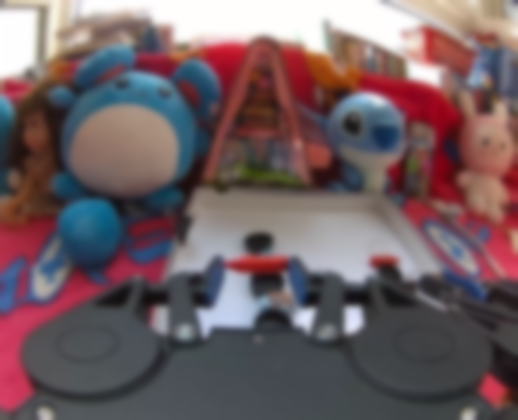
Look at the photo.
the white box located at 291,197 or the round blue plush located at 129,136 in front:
The round blue plush.
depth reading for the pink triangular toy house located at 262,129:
321 mm.
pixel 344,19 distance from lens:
463 mm.
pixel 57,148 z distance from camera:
260 mm.
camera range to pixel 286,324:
183 mm.
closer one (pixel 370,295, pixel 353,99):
Pixel 370,295.
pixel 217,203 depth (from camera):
340 mm.
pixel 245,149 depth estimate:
334 mm.
